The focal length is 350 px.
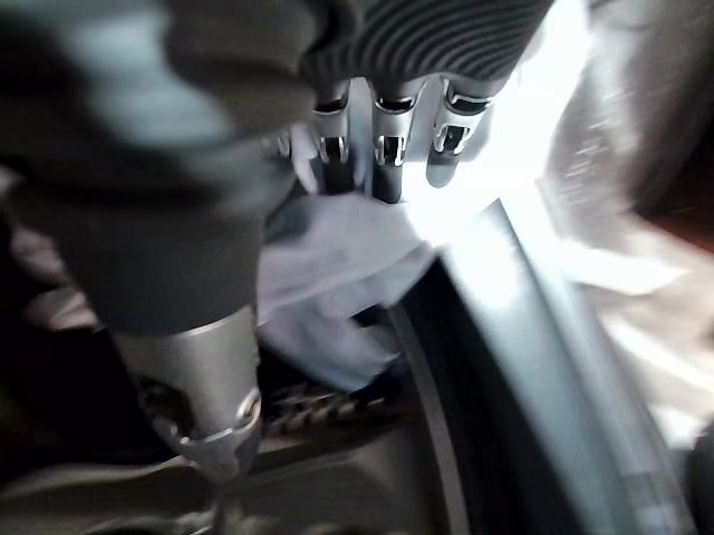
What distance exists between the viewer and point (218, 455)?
8.9cm

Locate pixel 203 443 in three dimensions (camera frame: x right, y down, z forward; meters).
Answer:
(-0.033, 0.038, 0.086)

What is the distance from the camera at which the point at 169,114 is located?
45 mm

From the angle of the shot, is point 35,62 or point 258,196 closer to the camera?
point 35,62

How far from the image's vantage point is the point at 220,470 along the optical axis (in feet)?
0.31

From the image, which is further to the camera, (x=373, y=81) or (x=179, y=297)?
(x=373, y=81)

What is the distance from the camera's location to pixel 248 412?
9.0cm

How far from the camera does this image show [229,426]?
8.6 centimetres

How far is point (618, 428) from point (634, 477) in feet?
0.07

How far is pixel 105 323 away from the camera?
2.68 inches

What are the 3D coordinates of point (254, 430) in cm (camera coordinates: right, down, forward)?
(-2.3, 3.9, 9.3)

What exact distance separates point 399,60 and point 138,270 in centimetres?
5.6

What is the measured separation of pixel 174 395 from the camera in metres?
0.08

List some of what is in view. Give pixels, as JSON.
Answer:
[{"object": "cloth", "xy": [336, 280]}]

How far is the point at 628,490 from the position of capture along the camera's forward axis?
0.491 ft

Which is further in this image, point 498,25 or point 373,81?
point 373,81
